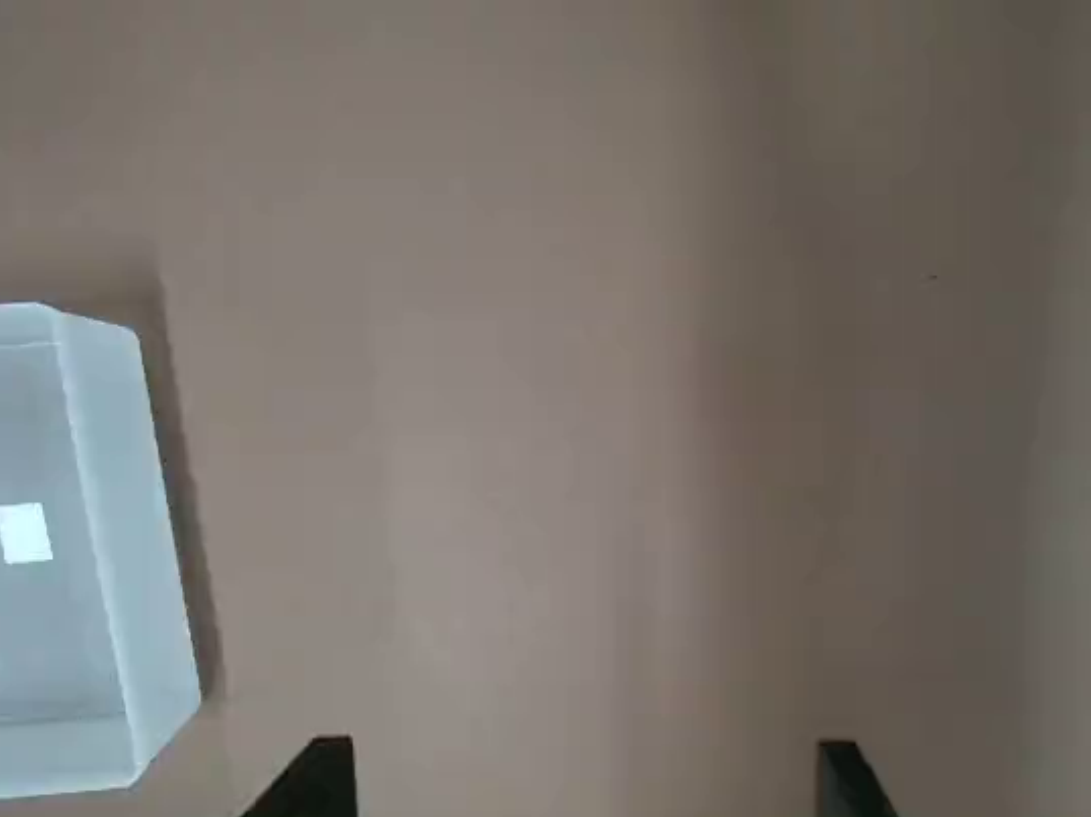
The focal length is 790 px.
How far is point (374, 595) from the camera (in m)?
0.617
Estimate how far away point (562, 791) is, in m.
0.646
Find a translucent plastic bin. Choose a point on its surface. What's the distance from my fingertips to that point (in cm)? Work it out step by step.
Where the fingertips would meet: pixel (590, 753), depth ≈ 15.6 cm
Translucent plastic bin: pixel (90, 684), depth ≈ 61.7 cm
Forward = object depth - fingertip depth = 61.7 - 15.6 = 46.1 cm
Right of the fingertips ≈ -42.1 cm
Down from the fingertips ≈ 9.7 cm
Straight-line distance = √(forward² + right² + down²) = √(46.1² + (-42.1)² + 9.7²) = 63.2 cm
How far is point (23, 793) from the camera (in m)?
0.525
